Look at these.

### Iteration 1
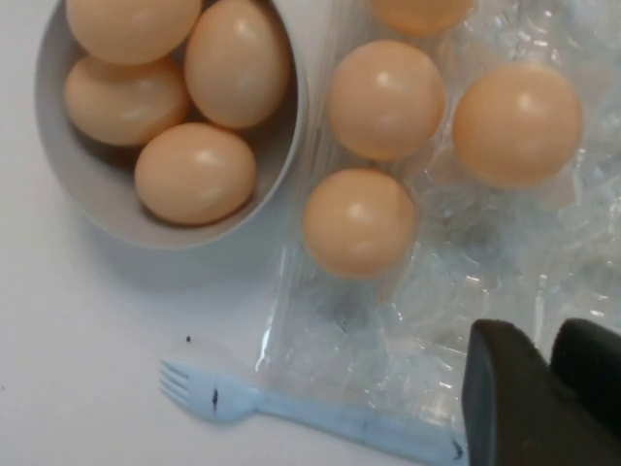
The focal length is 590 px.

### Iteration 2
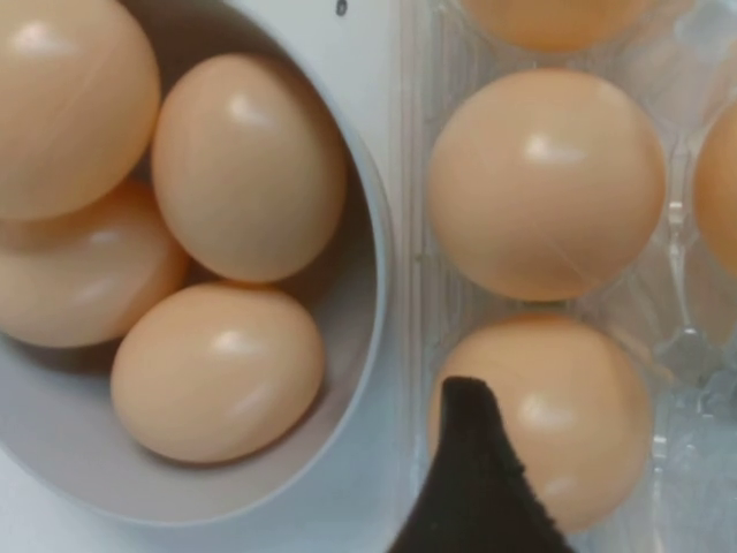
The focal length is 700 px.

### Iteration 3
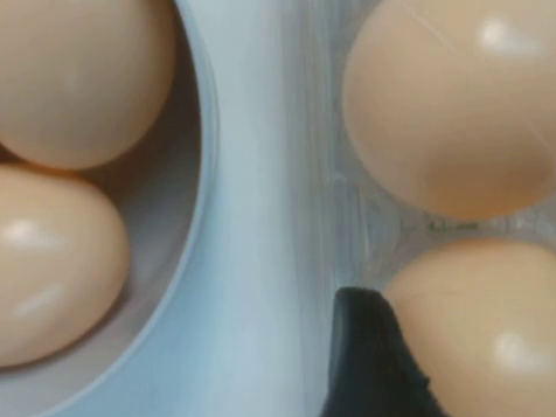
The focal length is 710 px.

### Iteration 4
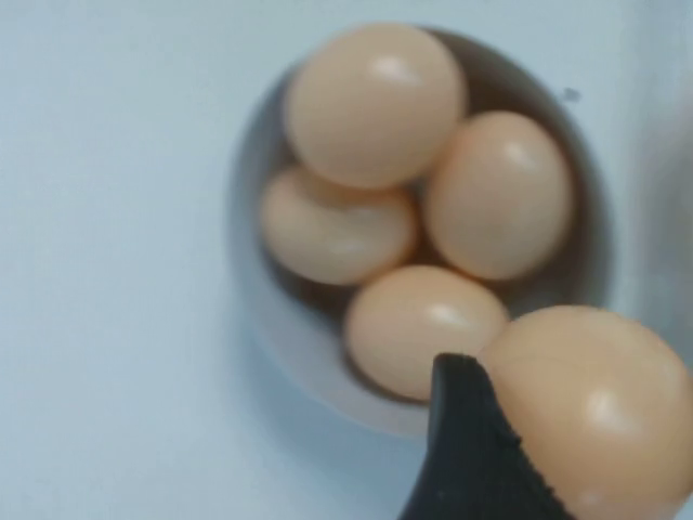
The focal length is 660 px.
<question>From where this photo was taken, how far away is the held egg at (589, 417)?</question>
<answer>13.0cm</answer>
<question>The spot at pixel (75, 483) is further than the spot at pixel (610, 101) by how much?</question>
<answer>9.5cm</answer>
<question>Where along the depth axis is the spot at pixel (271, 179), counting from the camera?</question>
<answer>22.9cm</answer>
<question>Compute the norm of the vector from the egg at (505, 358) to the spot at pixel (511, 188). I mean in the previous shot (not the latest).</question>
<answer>2.9cm</answer>
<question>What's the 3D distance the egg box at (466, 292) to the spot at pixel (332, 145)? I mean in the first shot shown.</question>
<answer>9.3cm</answer>
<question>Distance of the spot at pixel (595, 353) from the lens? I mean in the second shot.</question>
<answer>14.3cm</answer>
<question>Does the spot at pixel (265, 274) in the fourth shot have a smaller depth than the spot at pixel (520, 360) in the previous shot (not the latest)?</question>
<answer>no</answer>
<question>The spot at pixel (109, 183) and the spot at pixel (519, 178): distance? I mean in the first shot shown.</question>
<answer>18.0cm</answer>
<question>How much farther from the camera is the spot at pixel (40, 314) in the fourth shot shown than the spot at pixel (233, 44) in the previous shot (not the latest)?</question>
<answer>15.9cm</answer>
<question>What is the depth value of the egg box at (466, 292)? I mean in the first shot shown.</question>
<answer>26.9cm</answer>
